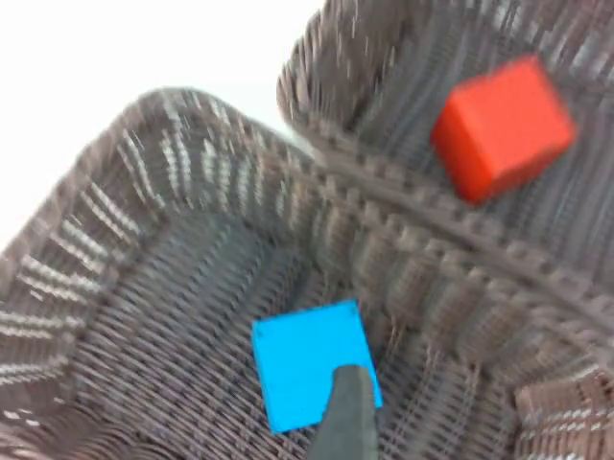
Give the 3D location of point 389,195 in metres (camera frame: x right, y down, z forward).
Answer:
(0.041, -0.026, 0.290)

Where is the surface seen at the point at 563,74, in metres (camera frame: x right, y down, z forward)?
(0.166, -0.111, 0.380)

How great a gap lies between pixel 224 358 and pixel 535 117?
0.207 metres

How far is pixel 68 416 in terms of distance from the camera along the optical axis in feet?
0.940

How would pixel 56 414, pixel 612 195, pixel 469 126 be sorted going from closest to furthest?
pixel 56 414 < pixel 469 126 < pixel 612 195

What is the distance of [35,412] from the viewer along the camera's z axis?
0.272 metres

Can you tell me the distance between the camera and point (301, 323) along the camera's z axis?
270 millimetres

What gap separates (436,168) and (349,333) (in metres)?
0.134

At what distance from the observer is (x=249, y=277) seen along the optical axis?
12.91 inches

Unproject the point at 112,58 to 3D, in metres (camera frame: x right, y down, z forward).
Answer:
(-0.124, -0.120, 0.378)

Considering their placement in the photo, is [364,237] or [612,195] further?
[612,195]

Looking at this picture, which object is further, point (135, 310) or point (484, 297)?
point (135, 310)

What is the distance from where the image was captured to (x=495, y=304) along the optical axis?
11.28 inches

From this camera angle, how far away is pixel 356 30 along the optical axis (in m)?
0.329

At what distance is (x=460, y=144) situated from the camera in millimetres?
320

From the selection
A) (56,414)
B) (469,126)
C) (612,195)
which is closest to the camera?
(56,414)

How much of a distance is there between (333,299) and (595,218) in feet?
0.547

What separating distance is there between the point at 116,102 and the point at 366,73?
15.6 cm

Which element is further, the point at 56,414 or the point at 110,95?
the point at 110,95

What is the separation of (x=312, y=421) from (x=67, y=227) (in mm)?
148

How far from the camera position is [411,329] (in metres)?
0.328

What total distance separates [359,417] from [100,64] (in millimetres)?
347

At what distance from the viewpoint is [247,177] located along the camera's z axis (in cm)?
31.9
